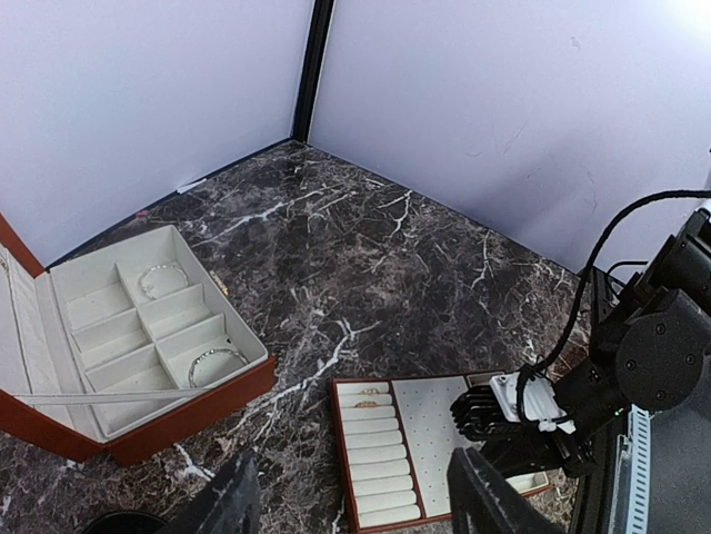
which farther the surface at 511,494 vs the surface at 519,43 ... the surface at 519,43
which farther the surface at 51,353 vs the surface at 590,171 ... the surface at 590,171
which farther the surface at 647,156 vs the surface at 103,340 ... the surface at 647,156
